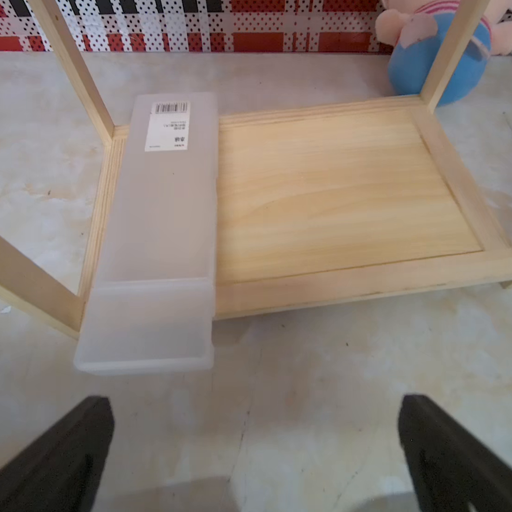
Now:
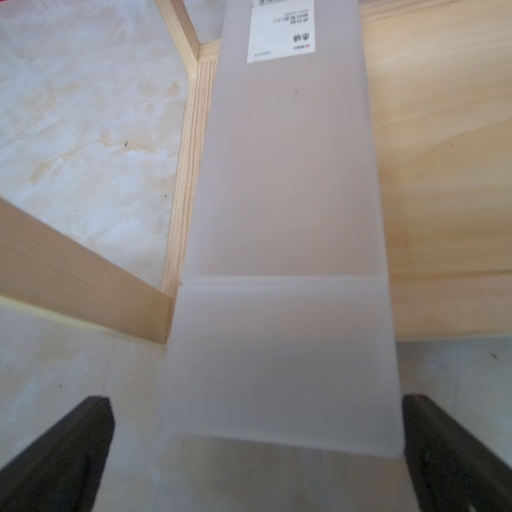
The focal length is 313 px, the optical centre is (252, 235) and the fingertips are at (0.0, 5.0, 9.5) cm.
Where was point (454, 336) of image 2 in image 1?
[253, 311]
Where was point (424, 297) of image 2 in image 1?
[241, 292]
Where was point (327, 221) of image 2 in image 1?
[184, 249]
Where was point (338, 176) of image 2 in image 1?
[192, 224]
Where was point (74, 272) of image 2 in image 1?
[27, 274]
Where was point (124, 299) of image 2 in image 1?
[55, 296]
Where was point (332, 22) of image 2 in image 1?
[199, 133]
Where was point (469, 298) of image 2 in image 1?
[261, 290]
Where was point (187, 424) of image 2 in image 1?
[94, 361]
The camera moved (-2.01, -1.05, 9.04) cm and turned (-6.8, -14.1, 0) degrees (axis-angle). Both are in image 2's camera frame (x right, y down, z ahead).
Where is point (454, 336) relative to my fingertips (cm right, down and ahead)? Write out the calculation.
In image 1: (253, 311)
Lens distortion: small
Corrected for the turn = (253, 311) rotated by (6.8, 14.1, 0) degrees = (331, 274)
Shift in x = 331 − 454 = -123 px
Pixels from centre = 331 − 252 = 79 px
Depth = (focal length × move right − pixels from centre × move ahead) / shift = (313 × (-2.01) − 79 × 9.04) / (-123) = (-629.13 − 714.16) / (-123) = -1343.29 / (-123) = 10.9 cm
Right of the camera ≈ 7.0 cm
Down from the camera ≈ 3.3 cm
Offset = (right, down, depth) − fingertips = (7.0, 3.3, 10.9) − (0.0, 5.0, 9.5) = (7.0, -1.7, 1.4) cm
Between the fingers? no
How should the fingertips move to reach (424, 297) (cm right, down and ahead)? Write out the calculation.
In image 1: (241, 292)
Lens distortion: small
Corrected for the turn = (241, 292) rotated by (6.8, 14.1, 0) degrees = (319, 255)
Shift in x = 319 − 424 = -105 px
Pixels from centre = 319 − 252 = 67 px
Depth = (focal length × move right − pixels from centre × move ahead) / shift = (313 × (-2.01) − 67 × 9.04) / (-105) = (-629.13 − 605.68) / (-105) = -1234.81 / (-105) = 11.8 cm
Right of the camera = (x − centre x) × depth / focal length = (424 − 252) × 11.8 / 313 = 6.5 cm
Down from the camera = (y − centre y) × depth / focal length = (297 − 235) × 11.8 / 313 = 2.3 cm
Offset = (right, down, depth) − fingertips = (6.5, 2.3, 11.8) − (0.0, 5.0, 9.5) = (6.5, -2.7, 2.3) cm
Between the fingers? no
